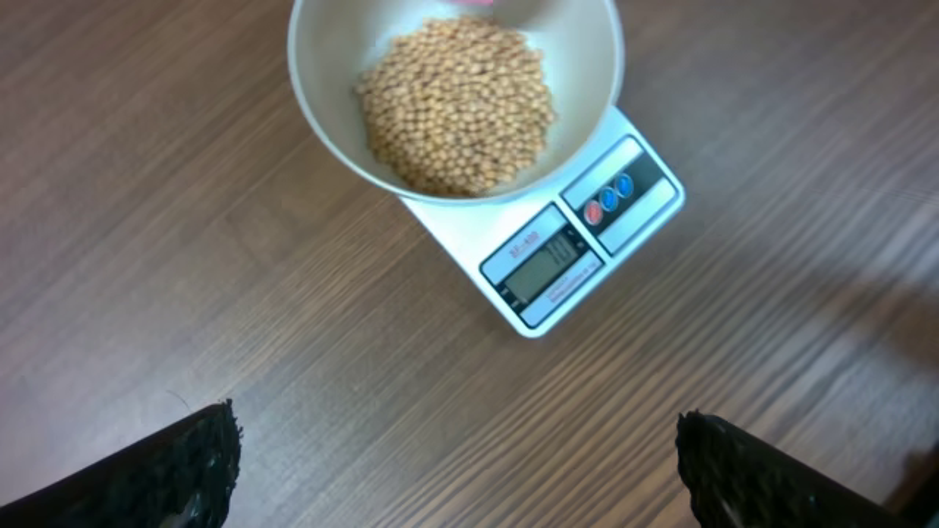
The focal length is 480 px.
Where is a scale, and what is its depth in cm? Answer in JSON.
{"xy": [536, 247], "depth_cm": 30.9}
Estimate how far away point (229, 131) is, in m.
0.33
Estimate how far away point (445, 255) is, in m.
0.33
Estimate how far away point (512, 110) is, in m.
0.29
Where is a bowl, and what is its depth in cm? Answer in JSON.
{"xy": [341, 34], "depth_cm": 27.6}
